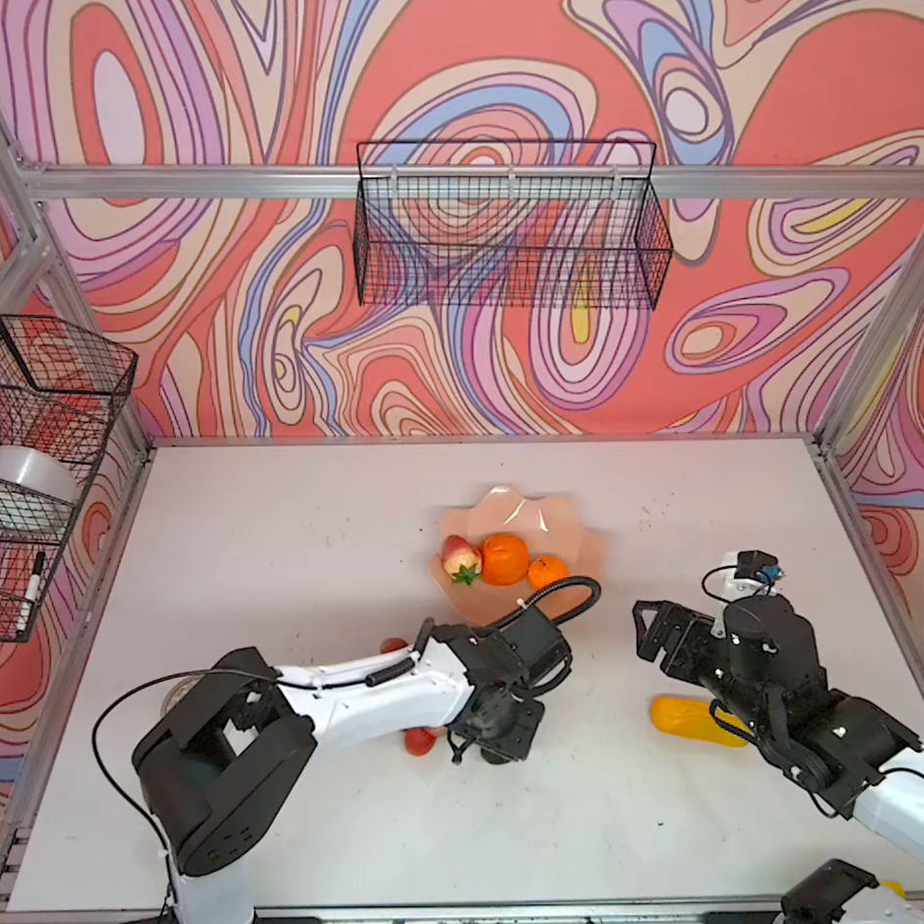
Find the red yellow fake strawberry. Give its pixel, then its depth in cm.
(460, 559), 98.7 cm
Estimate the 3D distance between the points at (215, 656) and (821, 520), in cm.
99.0
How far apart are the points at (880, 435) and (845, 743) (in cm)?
76.3
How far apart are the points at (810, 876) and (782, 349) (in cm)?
78.7
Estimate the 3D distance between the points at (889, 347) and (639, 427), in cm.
39.6
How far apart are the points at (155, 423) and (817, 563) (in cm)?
110.0
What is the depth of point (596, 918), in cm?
77.9
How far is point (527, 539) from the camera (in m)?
1.066
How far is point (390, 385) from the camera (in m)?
1.201
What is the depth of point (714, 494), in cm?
117.4
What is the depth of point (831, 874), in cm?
67.8
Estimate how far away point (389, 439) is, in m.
1.277
